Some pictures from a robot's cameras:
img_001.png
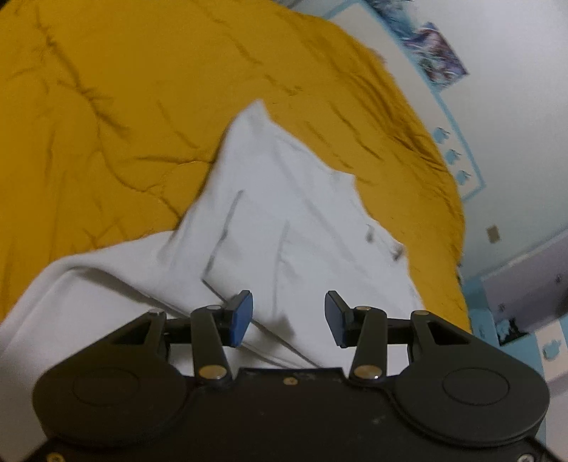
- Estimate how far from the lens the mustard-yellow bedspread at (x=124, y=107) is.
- 15.4 cm
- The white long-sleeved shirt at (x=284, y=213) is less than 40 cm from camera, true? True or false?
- true
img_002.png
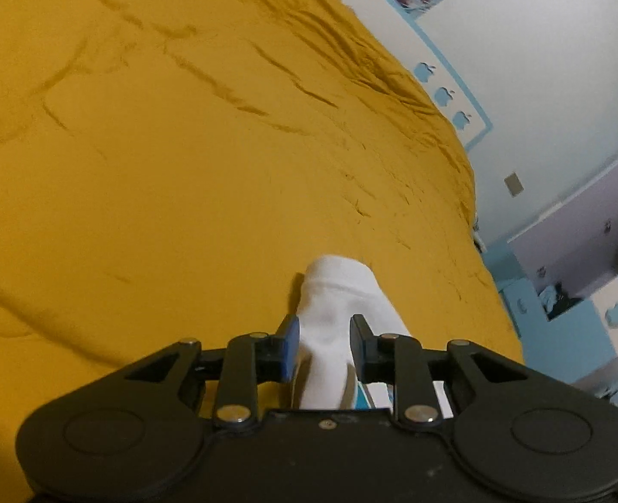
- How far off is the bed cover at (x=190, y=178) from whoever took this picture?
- 24.7 cm
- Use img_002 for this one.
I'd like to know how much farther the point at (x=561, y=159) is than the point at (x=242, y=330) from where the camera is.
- 137.0 cm
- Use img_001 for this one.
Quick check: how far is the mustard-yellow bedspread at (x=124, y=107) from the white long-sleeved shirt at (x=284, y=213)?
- 16.8 cm
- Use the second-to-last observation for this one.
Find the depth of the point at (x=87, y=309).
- 9.5 cm
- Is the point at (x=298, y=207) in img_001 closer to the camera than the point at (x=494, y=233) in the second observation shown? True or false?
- true
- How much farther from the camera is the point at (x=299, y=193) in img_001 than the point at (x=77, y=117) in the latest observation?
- 9.8 cm
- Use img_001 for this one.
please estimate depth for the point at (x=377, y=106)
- 113.3 cm
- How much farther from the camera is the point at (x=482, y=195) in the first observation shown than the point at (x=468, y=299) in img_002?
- 92.8 cm
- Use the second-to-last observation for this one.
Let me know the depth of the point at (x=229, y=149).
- 22.0 cm
